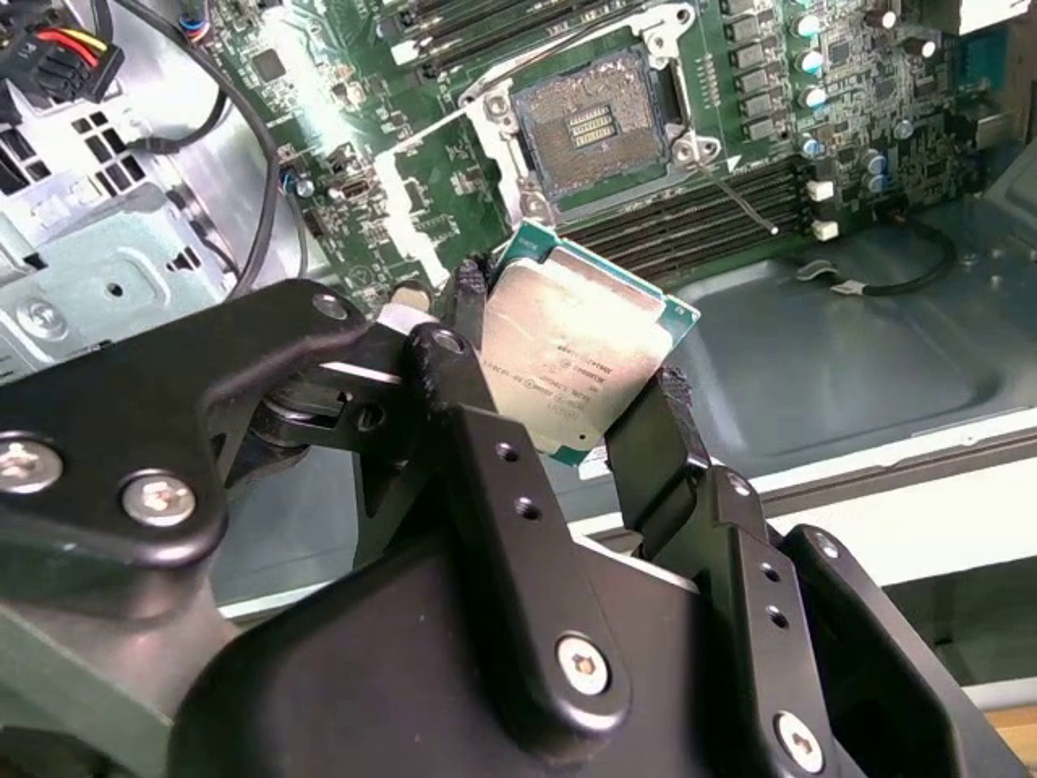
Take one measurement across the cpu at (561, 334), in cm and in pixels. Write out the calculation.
Real size ≈ 4.5 cm
Opposite edges: (487, 275), (636, 394)
Apparent size = √((636 − 487)² + (394 − 275)²) = 191 px
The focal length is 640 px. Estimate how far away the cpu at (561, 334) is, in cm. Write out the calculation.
Depth = focal length × real size / apparent size = 640 × 4.5 / 191 = 15.1 cm
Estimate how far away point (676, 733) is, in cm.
6.9
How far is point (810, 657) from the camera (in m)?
0.081
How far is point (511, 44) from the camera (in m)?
0.263
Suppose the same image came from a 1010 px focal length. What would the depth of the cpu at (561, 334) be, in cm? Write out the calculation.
Depth = focal length × real size / apparent size = 1010 × 4.5 / 191 = 23.8 cm
